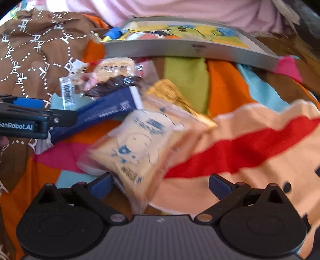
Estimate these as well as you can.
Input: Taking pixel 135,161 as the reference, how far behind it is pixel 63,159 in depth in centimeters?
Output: roughly 2.3 cm
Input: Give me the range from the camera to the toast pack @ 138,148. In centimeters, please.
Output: roughly 14.8 cm
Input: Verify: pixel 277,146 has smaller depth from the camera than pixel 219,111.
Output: yes
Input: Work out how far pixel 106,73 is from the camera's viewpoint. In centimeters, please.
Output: roughly 20.6 cm
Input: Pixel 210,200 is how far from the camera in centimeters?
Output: roughly 13.7 cm
